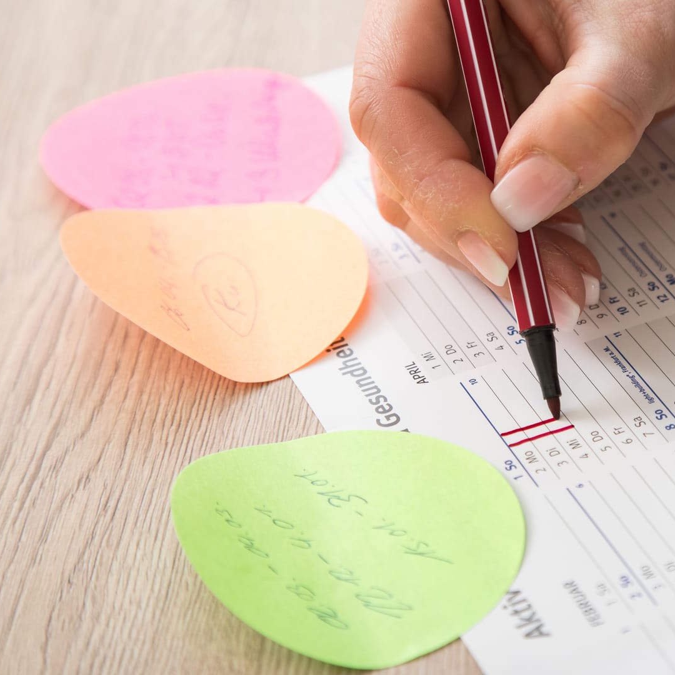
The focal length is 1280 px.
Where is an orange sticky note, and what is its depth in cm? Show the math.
Location: (225, 279)
Endpoints: (65, 255), (360, 300)
Size in the image = √((360 - 65)² + (300 - 255)²) = 298 px
Real size ≈ 6.8 cm
Depth = focal length × real size / size in the image = 1280 × 6.8 / 298 = 29.2 cm
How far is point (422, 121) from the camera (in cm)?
27.4
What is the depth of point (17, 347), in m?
0.281
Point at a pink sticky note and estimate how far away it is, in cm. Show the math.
Location: (195, 143)
Endpoints: (40, 155), (337, 131)
Size in the image = √((337 - 40)² + (155 - 131)²) = 298 px
Real size ≈ 7.6 cm
Depth = focal length × real size / size in the image = 1280 × 7.6 / 298 = 32.6 cm
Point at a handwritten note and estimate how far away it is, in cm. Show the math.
Location: (352, 542)
Endpoints: (177, 527), (520, 554)
Size in the image = √((520 - 177)² + (554 - 527)²) = 344 px
Real size ≈ 6.5 cm
Depth = focal length × real size / size in the image = 1280 × 6.5 / 344 = 24.2 cm
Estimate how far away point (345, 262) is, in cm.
29.4
